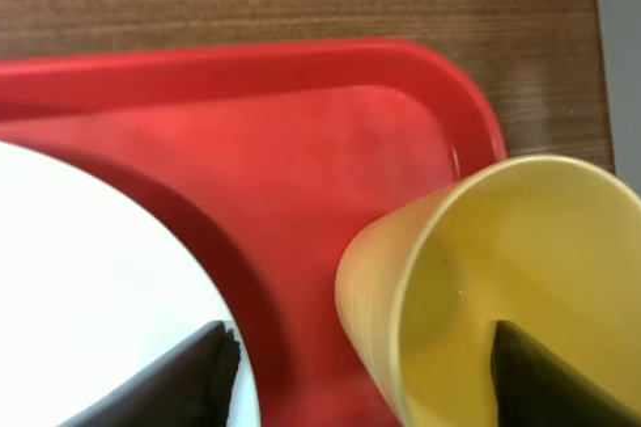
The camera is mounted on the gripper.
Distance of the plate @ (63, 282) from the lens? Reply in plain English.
From the lens, the plate @ (63, 282) is about 5.1 inches away.
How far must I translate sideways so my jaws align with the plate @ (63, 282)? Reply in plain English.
Laterally, the plate @ (63, 282) lies away from the gripper tips by 3.6 inches to the left.
